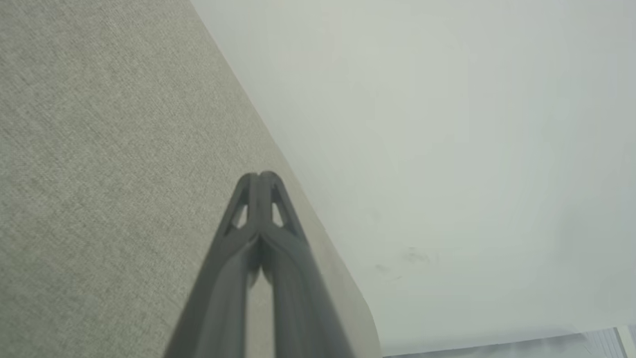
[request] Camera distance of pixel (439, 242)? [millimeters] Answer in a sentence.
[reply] The camera sees pixel (439, 242) at a depth of 918 millimeters.
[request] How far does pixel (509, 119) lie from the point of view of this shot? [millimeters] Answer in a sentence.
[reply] The depth of pixel (509, 119) is 693 millimeters.
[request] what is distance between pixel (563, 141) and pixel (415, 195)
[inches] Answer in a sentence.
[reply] From pixel (563, 141) to pixel (415, 195) it is 12 inches.
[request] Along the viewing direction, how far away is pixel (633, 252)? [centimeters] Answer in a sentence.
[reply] Looking through the camera, pixel (633, 252) is about 93 centimeters away.
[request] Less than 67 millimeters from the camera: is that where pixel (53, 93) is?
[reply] nope
